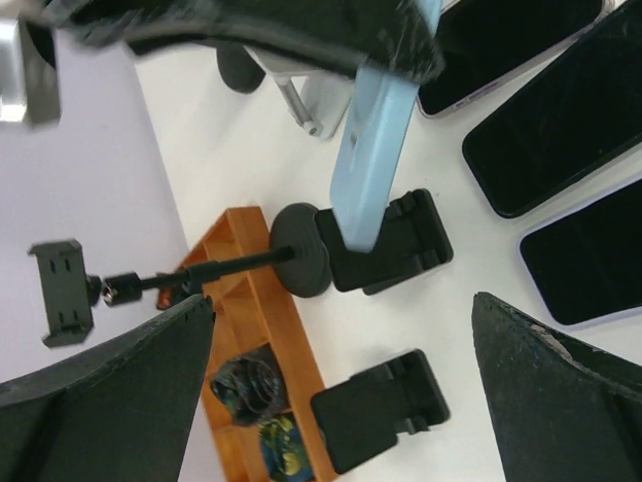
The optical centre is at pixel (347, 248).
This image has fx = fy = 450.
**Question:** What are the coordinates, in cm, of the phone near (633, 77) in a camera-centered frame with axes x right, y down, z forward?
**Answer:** 17.0, -10.2, 26.2

